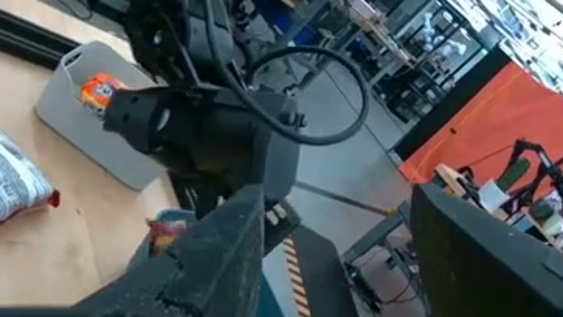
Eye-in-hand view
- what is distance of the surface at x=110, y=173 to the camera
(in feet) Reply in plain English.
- Its depth is about 2.2 ft.
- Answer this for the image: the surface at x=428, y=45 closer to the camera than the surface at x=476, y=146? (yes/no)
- no
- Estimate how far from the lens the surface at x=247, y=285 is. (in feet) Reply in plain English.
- Roughly 0.3 ft.
